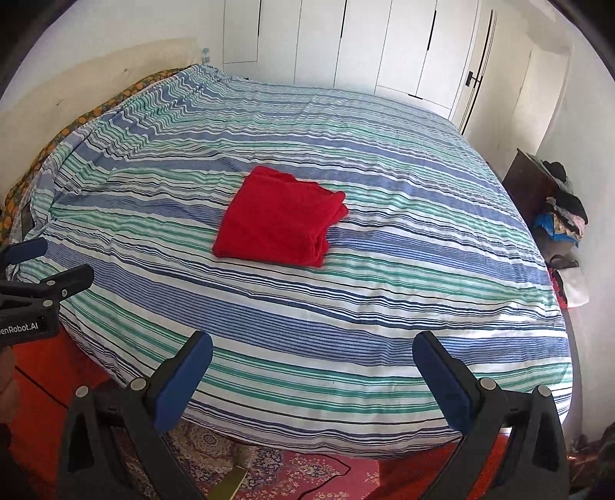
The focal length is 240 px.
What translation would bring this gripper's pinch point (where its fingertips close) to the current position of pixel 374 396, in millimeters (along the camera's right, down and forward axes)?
(74, 119, 108)

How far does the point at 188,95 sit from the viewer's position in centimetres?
83.7

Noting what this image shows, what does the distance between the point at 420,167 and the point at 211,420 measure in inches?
30.15

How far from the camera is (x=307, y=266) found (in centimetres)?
35.6

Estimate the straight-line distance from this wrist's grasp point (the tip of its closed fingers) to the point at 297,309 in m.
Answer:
0.182

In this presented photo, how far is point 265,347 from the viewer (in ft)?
0.891

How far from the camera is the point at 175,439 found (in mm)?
491

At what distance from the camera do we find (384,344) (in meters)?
0.287

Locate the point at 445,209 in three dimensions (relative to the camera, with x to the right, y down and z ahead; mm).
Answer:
(323, -127, 486)

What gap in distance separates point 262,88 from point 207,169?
100.4cm

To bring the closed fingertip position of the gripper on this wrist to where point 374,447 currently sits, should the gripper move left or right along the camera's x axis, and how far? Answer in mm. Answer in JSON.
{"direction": "right", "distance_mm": 74}

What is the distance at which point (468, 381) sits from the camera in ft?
0.210

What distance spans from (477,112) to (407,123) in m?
1.932

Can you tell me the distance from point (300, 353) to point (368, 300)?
4.92 inches

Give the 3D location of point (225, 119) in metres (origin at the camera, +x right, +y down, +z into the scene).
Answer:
(-0.330, -0.560, 0.761)

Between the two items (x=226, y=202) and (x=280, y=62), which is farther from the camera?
(x=280, y=62)

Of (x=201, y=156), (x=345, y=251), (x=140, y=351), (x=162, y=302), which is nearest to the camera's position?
(x=140, y=351)

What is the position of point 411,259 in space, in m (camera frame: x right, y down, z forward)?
(0.176, -0.006, 0.383)

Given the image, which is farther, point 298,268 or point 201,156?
point 201,156

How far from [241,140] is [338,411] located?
725 millimetres

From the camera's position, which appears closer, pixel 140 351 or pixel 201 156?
pixel 140 351

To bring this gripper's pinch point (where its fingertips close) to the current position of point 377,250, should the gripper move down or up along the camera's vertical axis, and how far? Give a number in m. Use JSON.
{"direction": "up", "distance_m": 0.058}

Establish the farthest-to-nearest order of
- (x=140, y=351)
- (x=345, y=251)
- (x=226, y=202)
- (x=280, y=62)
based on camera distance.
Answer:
(x=280, y=62) > (x=226, y=202) > (x=345, y=251) > (x=140, y=351)

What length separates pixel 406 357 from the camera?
10.76 inches

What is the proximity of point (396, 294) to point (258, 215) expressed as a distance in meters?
0.262

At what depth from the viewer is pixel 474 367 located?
0.853ft

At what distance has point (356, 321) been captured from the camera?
0.308 meters
